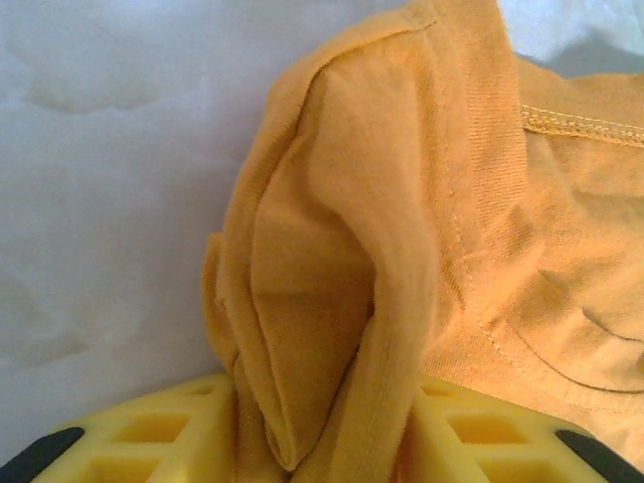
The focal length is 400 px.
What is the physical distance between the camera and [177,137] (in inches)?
2.94

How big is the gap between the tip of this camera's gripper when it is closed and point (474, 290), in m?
0.049

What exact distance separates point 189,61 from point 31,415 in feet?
0.231

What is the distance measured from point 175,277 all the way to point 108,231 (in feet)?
0.049

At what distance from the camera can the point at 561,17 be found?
12.5cm

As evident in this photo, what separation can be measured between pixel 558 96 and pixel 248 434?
0.128 m

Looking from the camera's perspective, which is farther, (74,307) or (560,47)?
(560,47)

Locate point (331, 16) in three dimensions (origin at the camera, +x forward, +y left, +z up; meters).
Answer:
(0.086, -0.004, 0.050)

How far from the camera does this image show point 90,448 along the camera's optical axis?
59 millimetres

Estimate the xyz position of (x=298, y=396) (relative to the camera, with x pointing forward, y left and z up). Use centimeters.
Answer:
(7.2, 0.3, -2.8)

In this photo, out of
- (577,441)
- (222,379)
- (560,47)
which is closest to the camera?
(577,441)

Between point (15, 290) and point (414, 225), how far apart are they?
69 mm

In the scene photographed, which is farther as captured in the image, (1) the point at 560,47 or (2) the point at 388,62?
(1) the point at 560,47

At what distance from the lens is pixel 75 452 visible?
5.8 cm

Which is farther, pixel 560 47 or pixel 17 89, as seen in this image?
pixel 560 47

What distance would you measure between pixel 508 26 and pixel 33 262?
0.132 meters

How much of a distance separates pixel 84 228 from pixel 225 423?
44 mm

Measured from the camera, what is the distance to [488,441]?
0.237 feet

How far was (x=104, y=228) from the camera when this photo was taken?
7.1 cm

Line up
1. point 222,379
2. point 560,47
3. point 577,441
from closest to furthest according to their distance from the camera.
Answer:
point 577,441 → point 222,379 → point 560,47

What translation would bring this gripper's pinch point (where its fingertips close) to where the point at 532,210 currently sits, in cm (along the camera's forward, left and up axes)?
(2.2, -6.3, 4.4)

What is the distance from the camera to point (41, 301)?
0.068m

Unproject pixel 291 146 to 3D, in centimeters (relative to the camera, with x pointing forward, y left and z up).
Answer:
(7.1, 0.4, 1.8)

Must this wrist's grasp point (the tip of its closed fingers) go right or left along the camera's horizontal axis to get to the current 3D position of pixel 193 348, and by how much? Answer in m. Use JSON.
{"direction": "left", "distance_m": 0.027}

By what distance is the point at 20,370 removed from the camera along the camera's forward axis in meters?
0.069

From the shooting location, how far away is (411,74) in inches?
3.06

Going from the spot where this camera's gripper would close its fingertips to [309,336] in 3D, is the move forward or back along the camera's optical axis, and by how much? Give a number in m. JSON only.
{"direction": "back", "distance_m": 0.022}
